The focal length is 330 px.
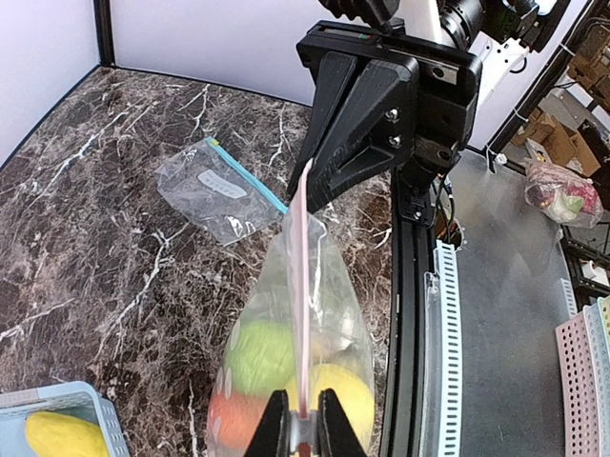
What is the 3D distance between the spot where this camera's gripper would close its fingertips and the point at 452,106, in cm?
14.4

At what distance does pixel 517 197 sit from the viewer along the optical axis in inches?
26.64

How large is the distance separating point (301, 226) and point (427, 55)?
0.10m

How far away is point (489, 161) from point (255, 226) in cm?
62.4

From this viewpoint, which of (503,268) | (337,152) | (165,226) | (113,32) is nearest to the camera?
(337,152)

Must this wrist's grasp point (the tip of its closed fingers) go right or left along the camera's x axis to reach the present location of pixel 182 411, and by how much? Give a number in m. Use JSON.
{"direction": "left", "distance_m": 0.132}

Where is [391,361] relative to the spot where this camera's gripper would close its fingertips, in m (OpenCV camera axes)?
(0.124, 0.122, 0.310)

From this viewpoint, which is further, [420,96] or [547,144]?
[547,144]

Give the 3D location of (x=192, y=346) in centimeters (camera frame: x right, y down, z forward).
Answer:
(-12.5, 13.9, 36.1)

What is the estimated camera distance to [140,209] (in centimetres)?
44.5

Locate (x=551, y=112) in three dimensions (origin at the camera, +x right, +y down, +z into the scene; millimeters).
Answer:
(2571, -1185, 2462)

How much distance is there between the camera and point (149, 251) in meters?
0.41

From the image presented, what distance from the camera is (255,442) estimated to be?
0.06 metres

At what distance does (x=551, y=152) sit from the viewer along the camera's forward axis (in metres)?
2.44

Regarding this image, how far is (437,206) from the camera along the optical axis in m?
0.57

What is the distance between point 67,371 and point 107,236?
7.67 inches

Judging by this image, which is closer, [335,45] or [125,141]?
[335,45]

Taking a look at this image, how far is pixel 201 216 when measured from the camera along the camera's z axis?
44.5 centimetres

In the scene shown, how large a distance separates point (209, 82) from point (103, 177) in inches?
13.32

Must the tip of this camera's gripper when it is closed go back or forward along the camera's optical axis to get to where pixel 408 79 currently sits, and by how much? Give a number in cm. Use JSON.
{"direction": "forward", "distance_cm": 4.0}

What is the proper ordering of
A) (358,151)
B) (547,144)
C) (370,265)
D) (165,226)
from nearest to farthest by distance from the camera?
(358,151)
(165,226)
(370,265)
(547,144)

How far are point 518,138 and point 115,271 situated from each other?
3137 millimetres

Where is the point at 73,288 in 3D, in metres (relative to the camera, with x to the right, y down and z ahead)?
(-0.294, 0.078, 0.358)

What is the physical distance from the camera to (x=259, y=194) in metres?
0.51

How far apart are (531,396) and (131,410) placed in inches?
23.57

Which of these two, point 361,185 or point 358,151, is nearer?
point 358,151

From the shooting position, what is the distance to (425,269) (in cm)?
49.8
